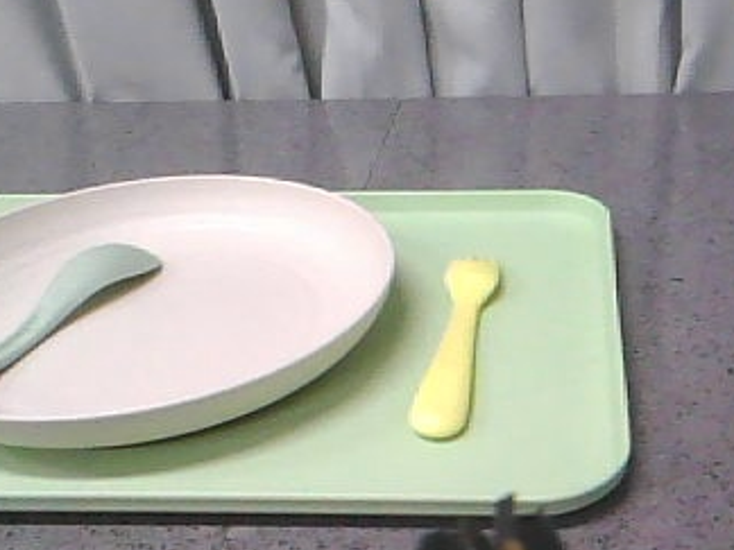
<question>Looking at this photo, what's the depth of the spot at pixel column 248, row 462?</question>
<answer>0.421 m</answer>
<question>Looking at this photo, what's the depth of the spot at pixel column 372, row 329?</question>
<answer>0.504 m</answer>
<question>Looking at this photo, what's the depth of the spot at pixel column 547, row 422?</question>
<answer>0.425 m</answer>
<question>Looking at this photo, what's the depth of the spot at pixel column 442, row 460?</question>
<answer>0.411 m</answer>
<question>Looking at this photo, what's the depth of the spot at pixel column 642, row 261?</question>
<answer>0.544 m</answer>
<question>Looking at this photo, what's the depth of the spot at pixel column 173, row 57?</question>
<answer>0.821 m</answer>
